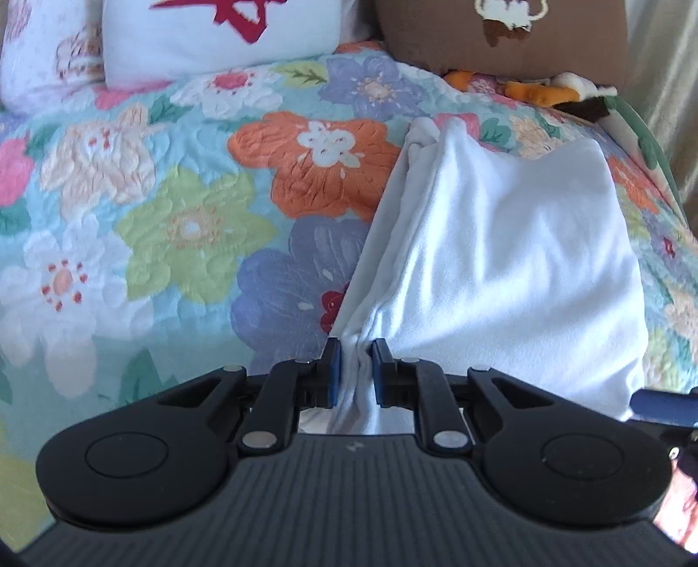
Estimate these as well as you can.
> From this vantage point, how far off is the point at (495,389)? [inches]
about 3.1 inches
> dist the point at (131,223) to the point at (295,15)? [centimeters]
about 31.9 centimeters
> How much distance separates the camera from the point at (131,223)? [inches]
about 8.3 inches
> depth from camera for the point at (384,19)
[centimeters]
about 39.9 centimeters
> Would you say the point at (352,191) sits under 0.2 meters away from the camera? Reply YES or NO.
NO
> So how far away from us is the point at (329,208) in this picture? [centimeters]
about 25.4 centimeters
